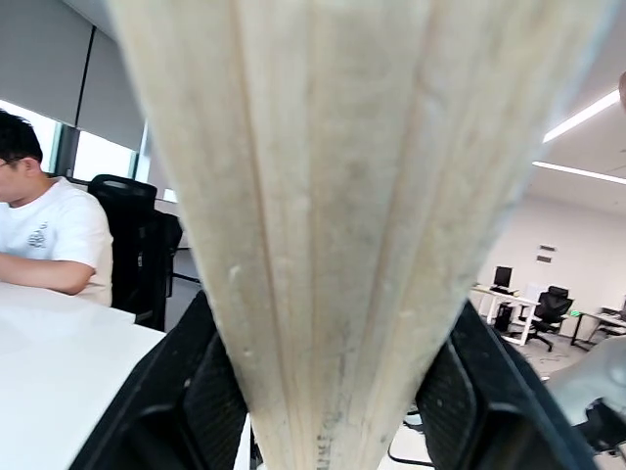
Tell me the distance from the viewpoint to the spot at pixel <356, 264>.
2.0 inches
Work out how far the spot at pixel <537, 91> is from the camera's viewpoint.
1.5 inches
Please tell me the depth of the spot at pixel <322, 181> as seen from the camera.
1.7 inches
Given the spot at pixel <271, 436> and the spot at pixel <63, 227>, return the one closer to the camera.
the spot at pixel <271, 436>
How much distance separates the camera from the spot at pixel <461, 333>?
2.4 inches
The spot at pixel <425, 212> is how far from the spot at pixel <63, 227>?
47.9 inches
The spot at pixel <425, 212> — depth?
1.8 inches
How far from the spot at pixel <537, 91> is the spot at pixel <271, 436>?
3.5 inches
